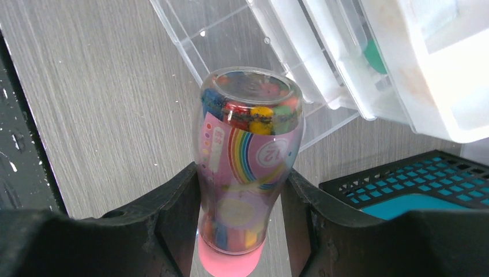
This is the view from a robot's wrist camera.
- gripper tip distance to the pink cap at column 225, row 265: 5.9 cm
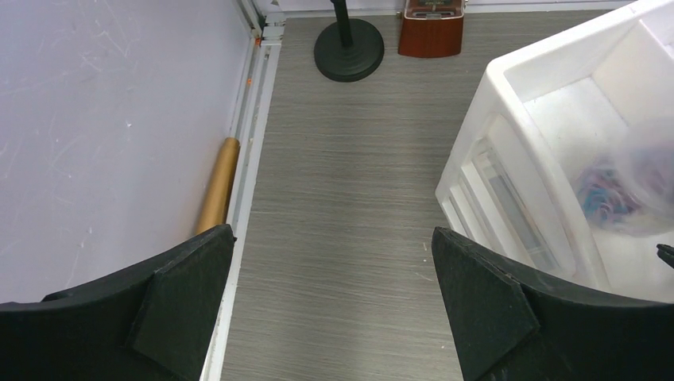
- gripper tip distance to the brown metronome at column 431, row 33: 43.0 cm
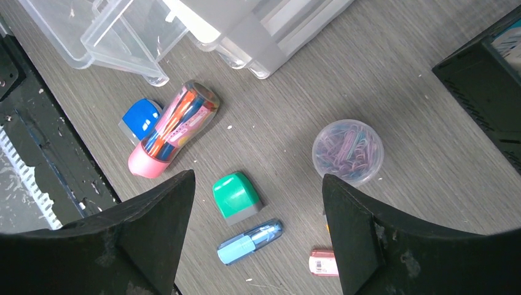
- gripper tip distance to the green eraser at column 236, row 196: 15.1 cm
